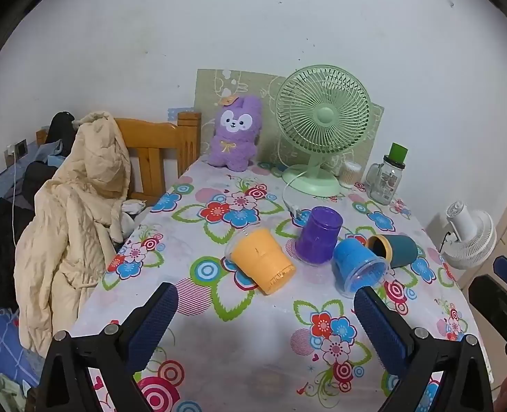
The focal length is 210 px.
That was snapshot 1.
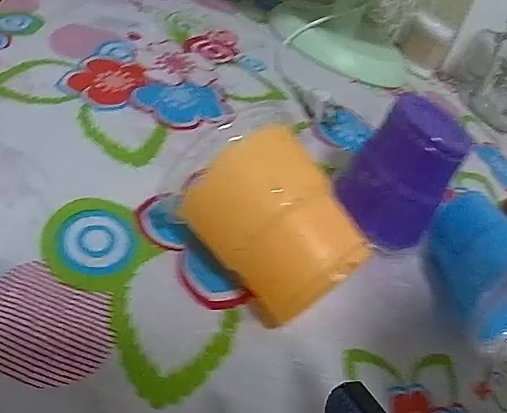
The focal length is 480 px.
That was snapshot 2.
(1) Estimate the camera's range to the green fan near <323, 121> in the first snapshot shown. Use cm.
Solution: 40.0 centimetres.
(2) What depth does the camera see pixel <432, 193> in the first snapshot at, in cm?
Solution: 65.1 centimetres.
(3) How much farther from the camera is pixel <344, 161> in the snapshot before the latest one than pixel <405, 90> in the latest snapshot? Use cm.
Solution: 11.2 centimetres.
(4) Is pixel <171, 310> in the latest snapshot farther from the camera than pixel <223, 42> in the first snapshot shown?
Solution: No.
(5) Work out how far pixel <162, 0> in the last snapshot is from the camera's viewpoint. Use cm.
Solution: 47.1 centimetres.
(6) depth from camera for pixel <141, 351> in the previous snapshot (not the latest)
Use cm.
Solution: 6.3 centimetres.
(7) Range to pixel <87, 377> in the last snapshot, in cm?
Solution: 16.5 centimetres.
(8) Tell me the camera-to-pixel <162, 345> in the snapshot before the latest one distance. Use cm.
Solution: 18.6 centimetres.
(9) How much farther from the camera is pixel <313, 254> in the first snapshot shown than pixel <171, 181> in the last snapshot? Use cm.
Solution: 5.4 centimetres.
